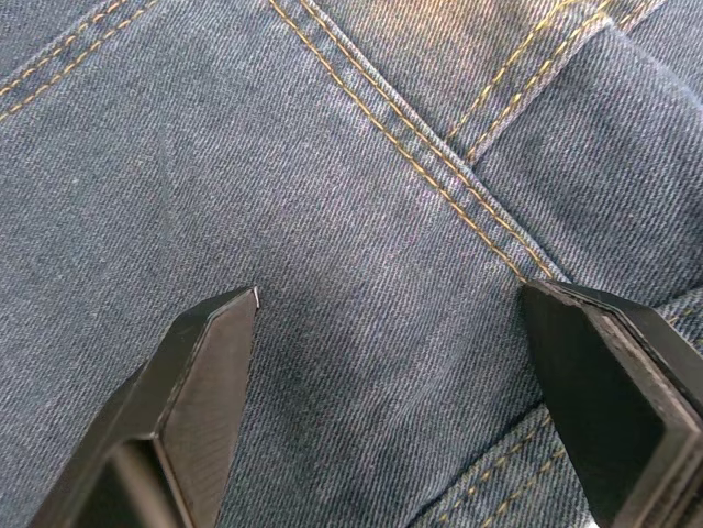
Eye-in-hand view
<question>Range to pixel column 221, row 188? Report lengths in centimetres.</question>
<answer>10.6 cm</answer>
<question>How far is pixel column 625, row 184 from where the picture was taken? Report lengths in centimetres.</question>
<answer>9.7 cm</answer>
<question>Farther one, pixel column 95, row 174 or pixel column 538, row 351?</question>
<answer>Pixel column 95, row 174</answer>
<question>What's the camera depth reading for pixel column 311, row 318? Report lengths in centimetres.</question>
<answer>9.8 cm</answer>
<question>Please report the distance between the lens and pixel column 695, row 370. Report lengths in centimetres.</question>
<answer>6.0 cm</answer>
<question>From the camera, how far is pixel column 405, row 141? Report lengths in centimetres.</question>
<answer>10.4 cm</answer>
